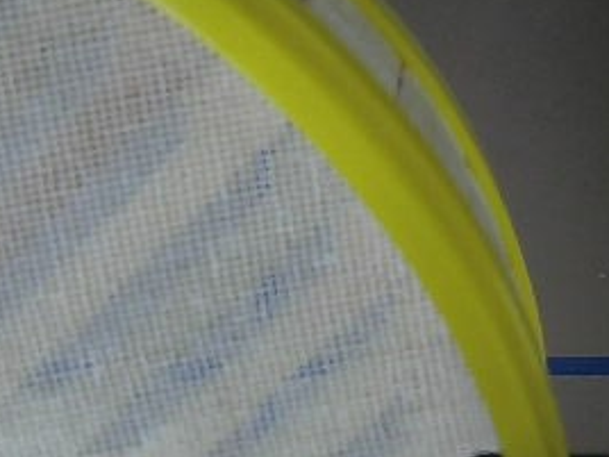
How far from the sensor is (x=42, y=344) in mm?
162

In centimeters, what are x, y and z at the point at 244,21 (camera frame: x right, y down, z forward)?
(-0.6, -2.0, 10.1)

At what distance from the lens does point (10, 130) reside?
0.496ft

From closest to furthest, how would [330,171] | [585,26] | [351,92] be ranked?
[351,92], [330,171], [585,26]

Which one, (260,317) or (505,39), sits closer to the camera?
(260,317)

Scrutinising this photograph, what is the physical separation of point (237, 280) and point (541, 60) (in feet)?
1.155

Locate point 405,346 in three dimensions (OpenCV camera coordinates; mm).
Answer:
(15, 17, 153)

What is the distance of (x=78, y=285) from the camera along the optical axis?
0.158m

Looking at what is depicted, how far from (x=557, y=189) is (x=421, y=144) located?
40.2 cm

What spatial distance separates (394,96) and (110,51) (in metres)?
0.050

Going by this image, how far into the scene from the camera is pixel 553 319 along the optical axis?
51.6 centimetres

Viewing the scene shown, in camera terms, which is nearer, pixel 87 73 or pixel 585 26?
pixel 87 73

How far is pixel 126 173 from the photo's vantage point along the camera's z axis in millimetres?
150

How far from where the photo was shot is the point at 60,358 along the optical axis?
0.163 meters

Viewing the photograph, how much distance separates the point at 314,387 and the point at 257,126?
4.0cm

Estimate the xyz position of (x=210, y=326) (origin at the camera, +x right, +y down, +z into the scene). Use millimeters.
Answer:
(-13, 14, 157)

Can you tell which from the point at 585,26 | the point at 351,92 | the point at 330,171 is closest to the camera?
the point at 351,92

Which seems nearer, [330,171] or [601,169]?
[330,171]

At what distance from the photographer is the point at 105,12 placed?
0.141 m

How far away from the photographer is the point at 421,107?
115mm

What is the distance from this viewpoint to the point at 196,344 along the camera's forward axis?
15.9 cm
